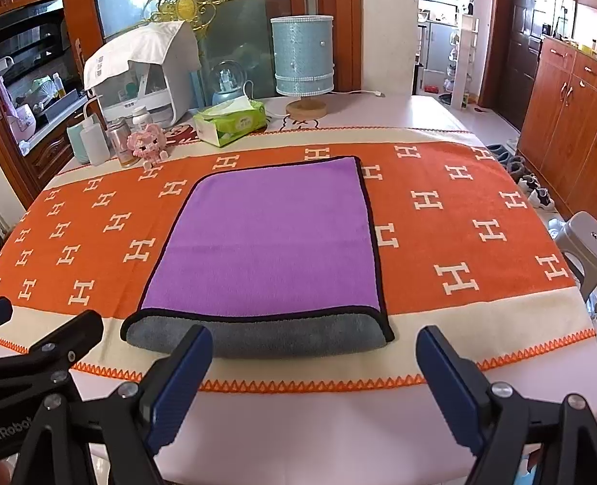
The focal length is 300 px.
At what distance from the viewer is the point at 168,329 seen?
11.34 inches

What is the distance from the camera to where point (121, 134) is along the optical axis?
545 millimetres

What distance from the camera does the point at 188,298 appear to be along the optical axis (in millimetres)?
333

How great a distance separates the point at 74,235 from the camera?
1.474 ft

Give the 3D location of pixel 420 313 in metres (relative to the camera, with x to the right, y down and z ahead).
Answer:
(0.133, 0.078, 0.298)

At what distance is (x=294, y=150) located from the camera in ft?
1.817

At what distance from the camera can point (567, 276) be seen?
294 millimetres

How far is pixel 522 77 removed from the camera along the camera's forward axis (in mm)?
1934

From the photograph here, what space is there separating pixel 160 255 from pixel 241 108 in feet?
1.216

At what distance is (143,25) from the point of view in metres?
0.621

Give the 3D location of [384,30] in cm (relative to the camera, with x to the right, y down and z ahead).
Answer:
(23.0, -59.4, 63.9)

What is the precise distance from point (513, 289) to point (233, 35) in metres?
0.903

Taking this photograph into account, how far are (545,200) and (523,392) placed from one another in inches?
71.24

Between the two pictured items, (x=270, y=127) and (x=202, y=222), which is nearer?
(x=202, y=222)

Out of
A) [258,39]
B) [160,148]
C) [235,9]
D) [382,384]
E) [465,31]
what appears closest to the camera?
[382,384]

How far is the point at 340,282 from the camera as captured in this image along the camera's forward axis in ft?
1.093

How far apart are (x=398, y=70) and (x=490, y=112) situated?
2.725 metres

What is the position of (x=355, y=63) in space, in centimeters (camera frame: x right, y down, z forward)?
(15.5, -51.2, 72.2)

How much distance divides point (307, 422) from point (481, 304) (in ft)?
0.768

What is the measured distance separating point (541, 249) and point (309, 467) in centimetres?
42.5

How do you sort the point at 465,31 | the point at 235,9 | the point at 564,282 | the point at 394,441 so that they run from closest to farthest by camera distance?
the point at 394,441
the point at 564,282
the point at 235,9
the point at 465,31

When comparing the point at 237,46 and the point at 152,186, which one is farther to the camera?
the point at 237,46

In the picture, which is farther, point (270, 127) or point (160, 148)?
point (270, 127)
